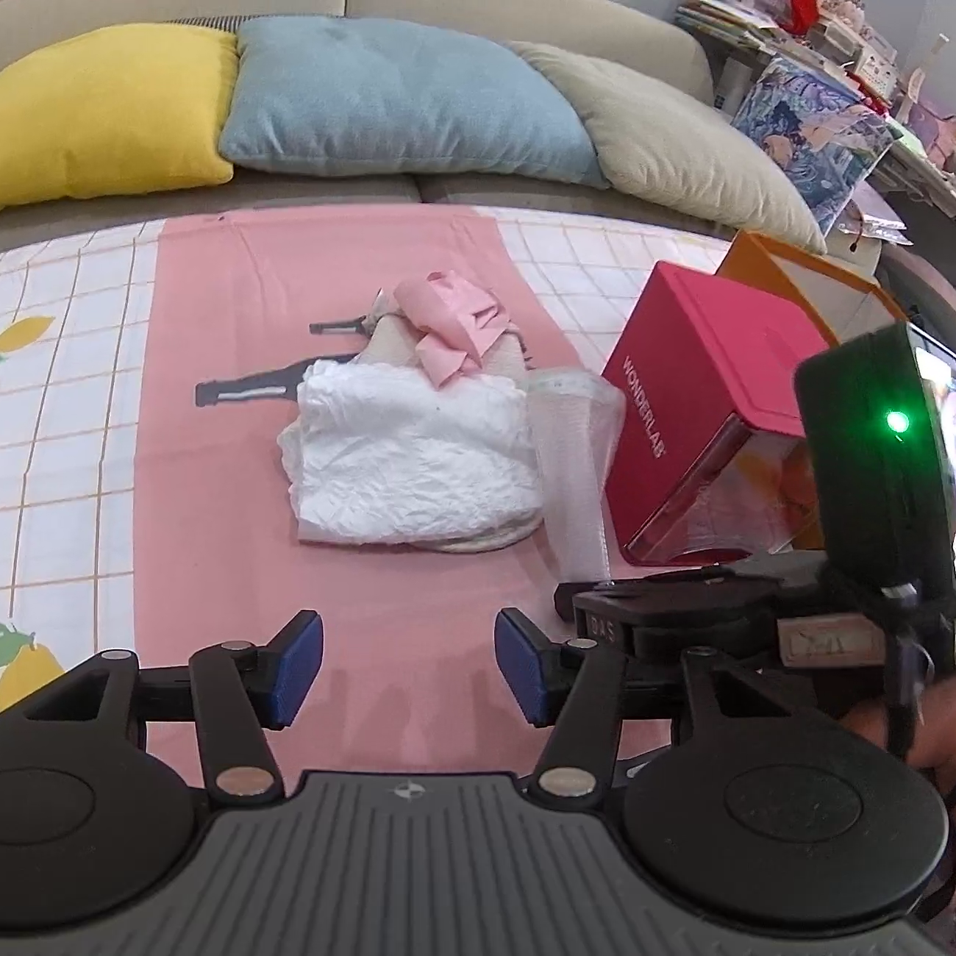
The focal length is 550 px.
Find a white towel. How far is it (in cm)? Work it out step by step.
Pixel: (387, 456)
Endpoints: (408, 368), (411, 543)
Size in the image = √((411 - 408)² + (543 - 368)²) = 175 px
Actual size ≈ 8.9 cm
Depth = focal length × actual size / size in the image = 550 × 8.9 / 175 = 28.0 cm
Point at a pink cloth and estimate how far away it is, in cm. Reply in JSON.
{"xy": [461, 317], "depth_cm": 31.3}
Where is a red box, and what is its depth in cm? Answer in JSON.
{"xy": [710, 476], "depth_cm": 22.1}
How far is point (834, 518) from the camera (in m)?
0.092
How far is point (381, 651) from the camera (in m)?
0.235
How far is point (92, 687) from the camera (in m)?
0.081
